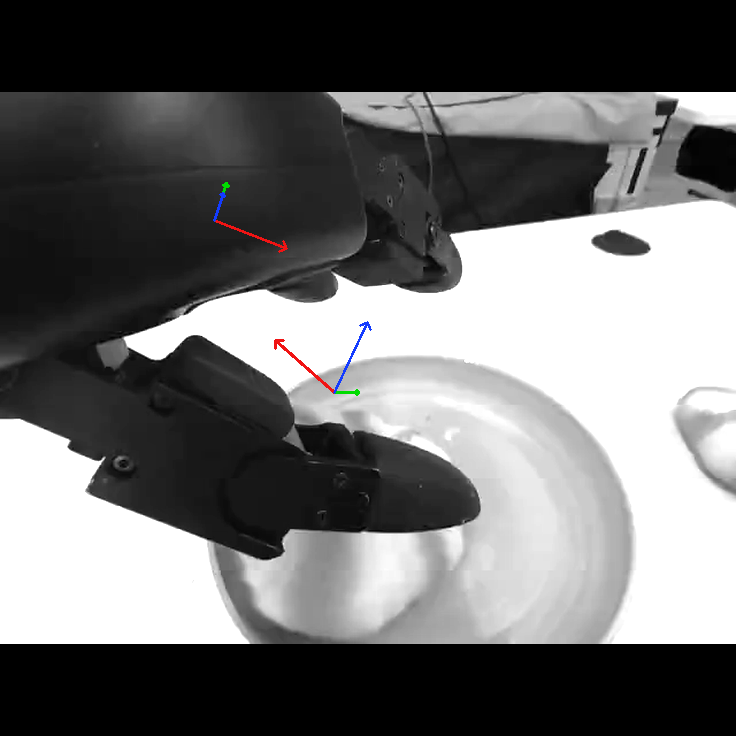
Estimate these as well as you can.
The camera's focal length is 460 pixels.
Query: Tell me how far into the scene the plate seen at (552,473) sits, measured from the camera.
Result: The plate seen at (552,473) sits about 9.8 inches away.
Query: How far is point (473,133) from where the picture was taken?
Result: Somewhere near 24.5 inches.
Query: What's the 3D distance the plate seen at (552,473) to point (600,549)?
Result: They're about 1.9 inches apart.
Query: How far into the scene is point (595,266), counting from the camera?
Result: That's 18.0 inches.
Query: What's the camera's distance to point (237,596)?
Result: That's 7.1 inches.
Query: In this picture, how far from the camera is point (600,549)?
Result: The depth is 8.2 inches.
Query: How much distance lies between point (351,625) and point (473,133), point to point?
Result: That's roughly 25.2 inches.
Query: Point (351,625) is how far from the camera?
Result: Approximately 6.4 inches.
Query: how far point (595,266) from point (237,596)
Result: Straight line: 17.3 inches.
